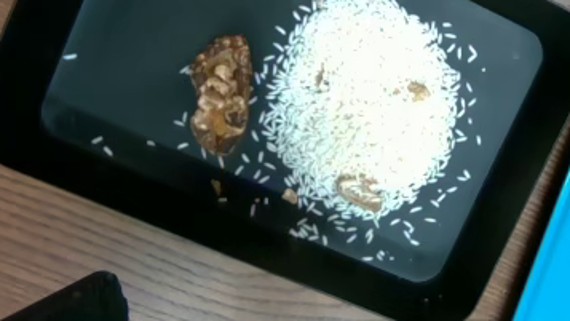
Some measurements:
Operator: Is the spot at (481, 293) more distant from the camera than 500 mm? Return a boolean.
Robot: false
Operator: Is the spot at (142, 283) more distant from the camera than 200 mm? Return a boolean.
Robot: true
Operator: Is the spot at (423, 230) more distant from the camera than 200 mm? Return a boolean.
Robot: true
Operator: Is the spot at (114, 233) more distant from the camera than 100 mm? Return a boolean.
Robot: true
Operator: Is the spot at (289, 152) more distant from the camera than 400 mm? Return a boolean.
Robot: false
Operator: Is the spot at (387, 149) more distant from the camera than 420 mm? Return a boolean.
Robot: false
